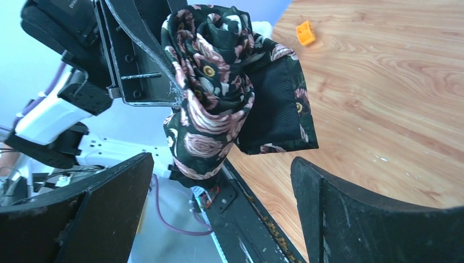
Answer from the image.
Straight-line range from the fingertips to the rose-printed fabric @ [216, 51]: 2.5 inches.
